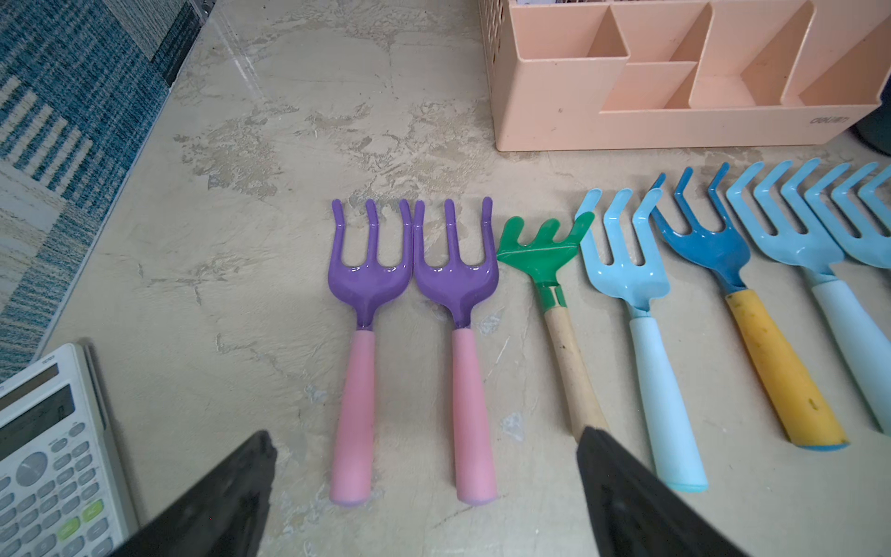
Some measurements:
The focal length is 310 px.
tip-to-calculator seen at (66, 507) offset - left: 23 centimetres; down: 13 centimetres; forward: 5 centimetres
lateral move to align with the peach file organiser seen at (608, 74) - right: 14 centimetres
hand lateral shift for the glossy purple rake seen at (456, 285) - right: 2 centimetres
forward distance from the fingertips along the gripper's pointing direction to the peach file organiser seen at (608, 74) - 22 centimetres
Up/down to aim the gripper at the peach file organiser seen at (608, 74) (camera frame) - up
